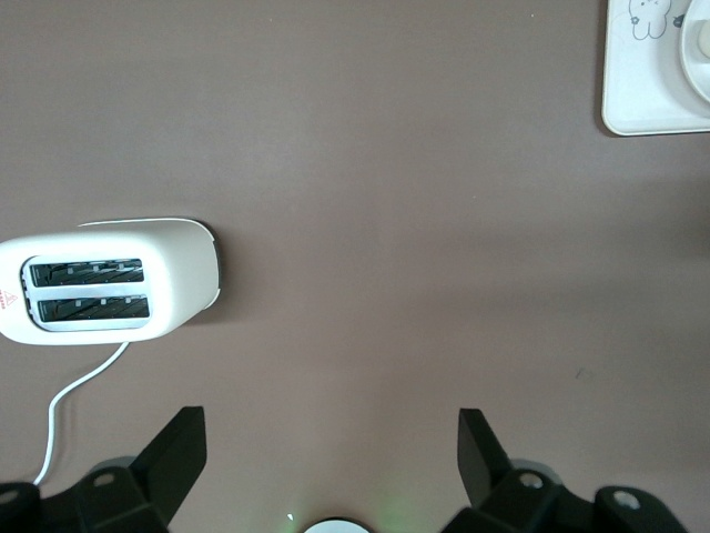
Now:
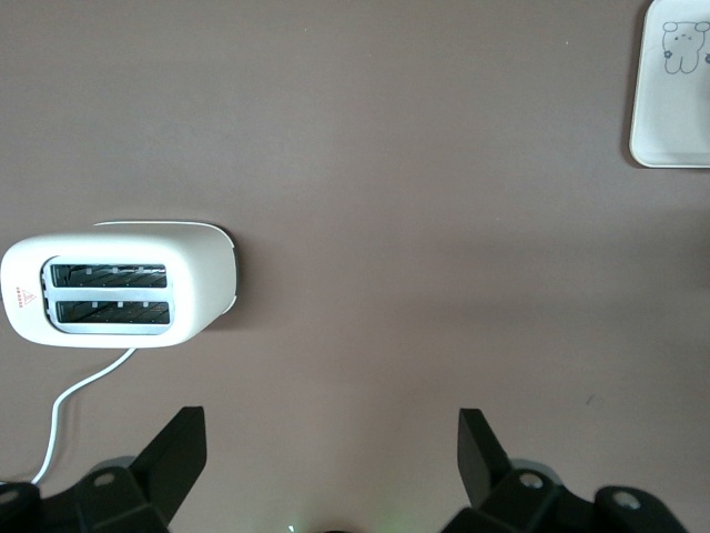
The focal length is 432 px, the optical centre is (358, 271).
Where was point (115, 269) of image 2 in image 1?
[96, 268]
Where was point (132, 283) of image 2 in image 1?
[111, 279]
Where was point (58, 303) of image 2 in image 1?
[40, 303]
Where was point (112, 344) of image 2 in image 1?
[97, 340]
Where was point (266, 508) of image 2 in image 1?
[265, 497]
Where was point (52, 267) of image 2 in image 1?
[32, 267]
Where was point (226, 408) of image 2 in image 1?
[219, 400]
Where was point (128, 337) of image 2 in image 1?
[110, 332]
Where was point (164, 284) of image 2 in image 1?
[141, 278]
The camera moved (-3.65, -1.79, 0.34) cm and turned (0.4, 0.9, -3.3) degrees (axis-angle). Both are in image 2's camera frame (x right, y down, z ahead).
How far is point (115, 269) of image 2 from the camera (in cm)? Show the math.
Match in image 1: (96, 268)
Lens distortion: small
Without the rotation = (96, 268) rotated by (-0.4, -0.9, 3.3) degrees = (87, 256)
Parallax in x = 87 - 115 = -28 px
Pixels from centre = 87 - 358 = -271 px
Depth = (focal length · move right - pixels from centre · move ahead) / parallax = (432 · (-3.65) - (-271) · 0.34) / (-28) = (-1576.8 - (-92.14)) / (-28) = -1484.66 / (-28) = 53.0 cm
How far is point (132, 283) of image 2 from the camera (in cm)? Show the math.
Match in image 1: (111, 279)
Lens distortion: small
Without the rotation = (111, 279) rotated by (-0.4, -0.9, 3.3) degrees = (102, 268)
Parallax in x = 102 - 132 = -30 px
Pixels from centre = 102 - 358 = -256 px
Depth = (focal length · move right - pixels from centre · move ahead) / parallax = (432 · (-3.65) - (-256) · 0.34) / (-30) = (-1576.8 - (-87.04)) / (-30) = -1489.76 / (-30) = 49.7 cm
